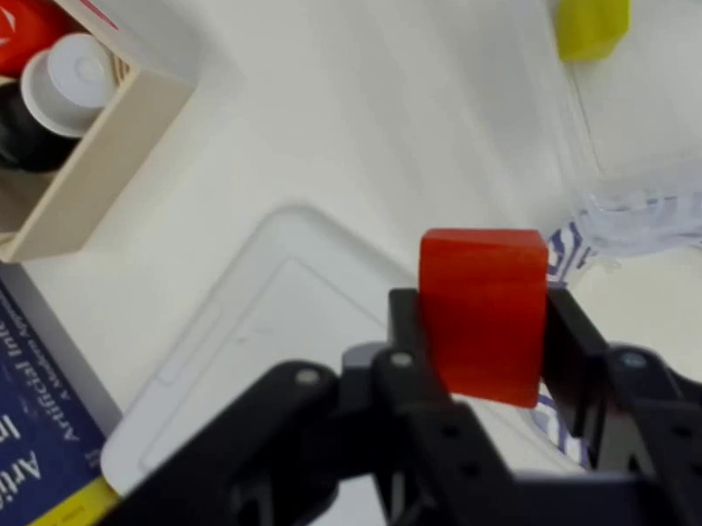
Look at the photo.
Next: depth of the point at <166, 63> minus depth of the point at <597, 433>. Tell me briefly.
Something like 240 millimetres.
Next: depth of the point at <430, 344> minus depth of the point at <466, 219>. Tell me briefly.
Something like -196 millimetres.
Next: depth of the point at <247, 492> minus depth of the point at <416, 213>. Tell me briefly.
Something like -269 millimetres.
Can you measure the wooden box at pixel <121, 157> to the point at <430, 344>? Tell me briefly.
Looks like 269 millimetres.
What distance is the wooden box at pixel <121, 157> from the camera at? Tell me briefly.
Estimated at 368 millimetres.
